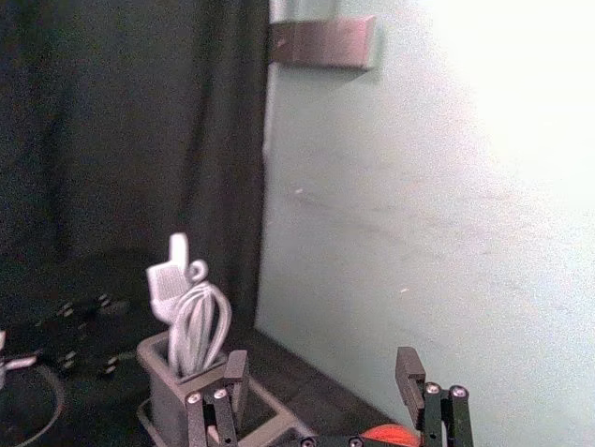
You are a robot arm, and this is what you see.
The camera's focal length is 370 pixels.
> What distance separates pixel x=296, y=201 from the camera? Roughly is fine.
Somewhere near 0.95m.
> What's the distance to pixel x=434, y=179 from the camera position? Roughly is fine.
Estimated at 0.71m.
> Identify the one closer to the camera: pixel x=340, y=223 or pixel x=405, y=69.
Pixel x=405, y=69.
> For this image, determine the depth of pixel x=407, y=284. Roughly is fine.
That's 0.79m.
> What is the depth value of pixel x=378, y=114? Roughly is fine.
Pixel x=378, y=114 sits about 0.76m away.
